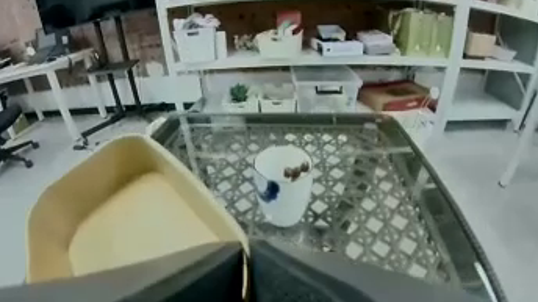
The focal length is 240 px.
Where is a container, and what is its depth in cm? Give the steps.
Position in the image: (326, 89)
Endpoints: (296, 89), (358, 89)
Apparent size = 358 − 296 = 62 px
Actual size ≈ 39.2 cm
Distance from the camera = focal length × actual size ÷ apparent size = 240 × 39.2 ÷ 62 = 151.7 cm
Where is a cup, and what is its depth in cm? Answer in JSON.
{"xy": [280, 186], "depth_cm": 26.6}
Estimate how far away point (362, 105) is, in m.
1.65
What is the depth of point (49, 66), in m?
1.64
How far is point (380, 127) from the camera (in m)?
0.53
